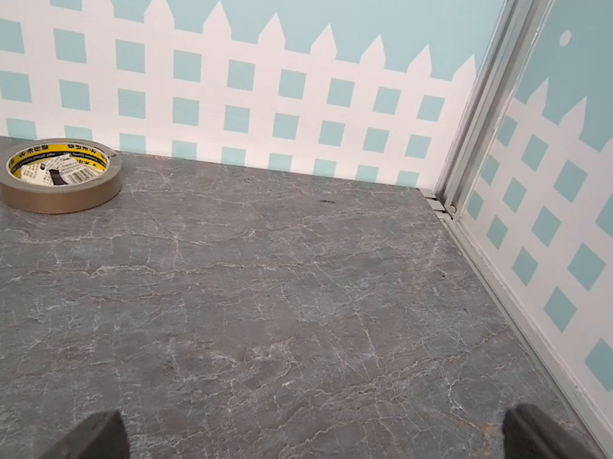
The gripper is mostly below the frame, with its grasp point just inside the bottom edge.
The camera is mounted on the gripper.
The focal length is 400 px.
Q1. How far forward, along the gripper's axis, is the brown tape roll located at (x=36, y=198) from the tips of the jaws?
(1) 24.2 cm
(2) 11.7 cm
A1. 1

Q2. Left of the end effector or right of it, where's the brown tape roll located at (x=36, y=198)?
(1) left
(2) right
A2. 1

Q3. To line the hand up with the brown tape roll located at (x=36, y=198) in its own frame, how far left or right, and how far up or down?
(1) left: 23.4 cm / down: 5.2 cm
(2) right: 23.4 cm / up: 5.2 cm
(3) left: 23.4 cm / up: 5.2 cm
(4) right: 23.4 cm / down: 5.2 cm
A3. 1

